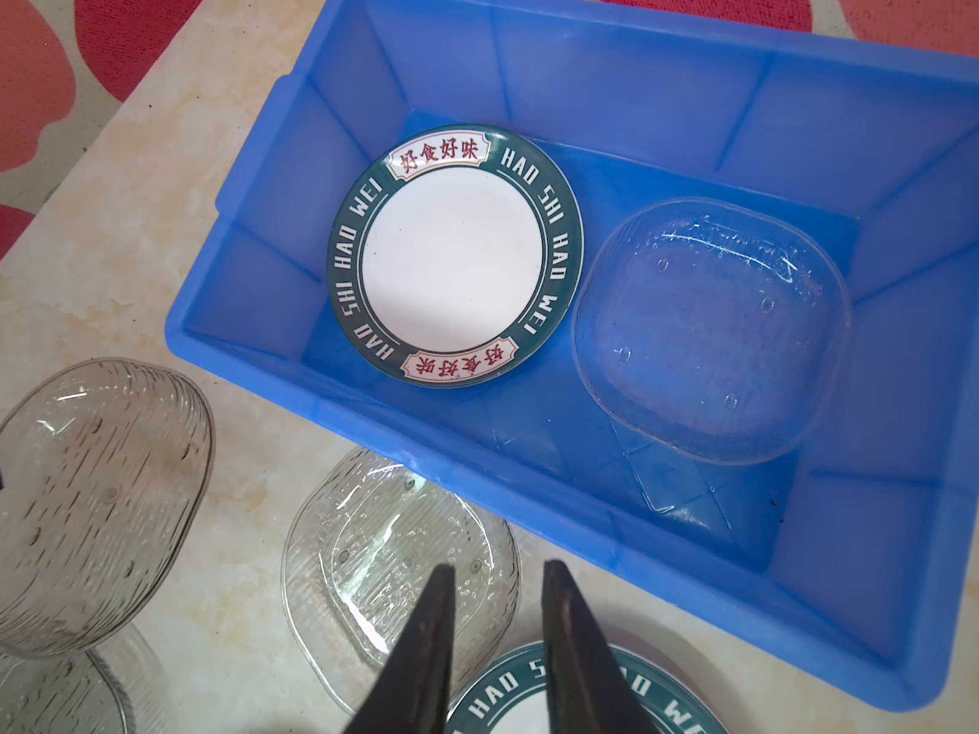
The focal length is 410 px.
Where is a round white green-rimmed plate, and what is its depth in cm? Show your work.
Location: (456, 246)
Edges: (359, 351), (551, 160)
Span in pixels = √((551 − 359)² + (351 − 160)²) = 271 px
Actual span ≈ 17.9 cm
Distance from the camera = focal length × actual span ÷ span in pixels = 410 × 17.9 ÷ 271 = 27.1 cm
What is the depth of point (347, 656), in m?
0.264
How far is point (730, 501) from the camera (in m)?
0.238
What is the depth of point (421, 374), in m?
0.268
